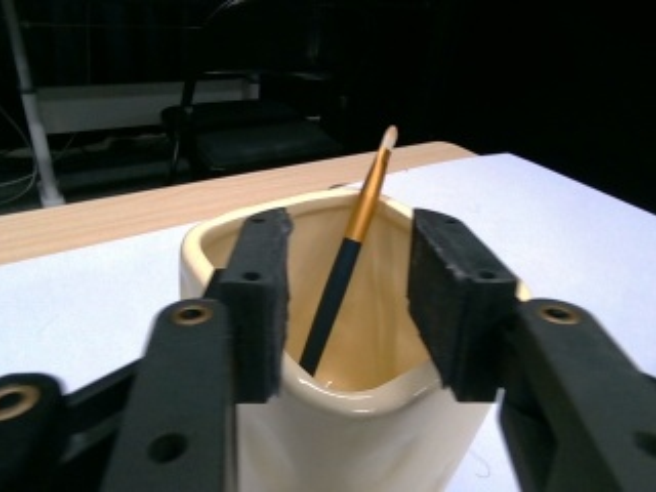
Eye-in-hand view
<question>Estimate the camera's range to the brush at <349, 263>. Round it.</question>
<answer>6 in</answer>
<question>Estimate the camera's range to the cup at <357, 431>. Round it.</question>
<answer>4 in</answer>
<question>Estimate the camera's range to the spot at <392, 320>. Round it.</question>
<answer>7 in</answer>
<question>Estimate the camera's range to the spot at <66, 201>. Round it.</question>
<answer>62 in</answer>
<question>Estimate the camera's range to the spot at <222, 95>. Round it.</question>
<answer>62 in</answer>
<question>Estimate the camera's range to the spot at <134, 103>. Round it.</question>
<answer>60 in</answer>
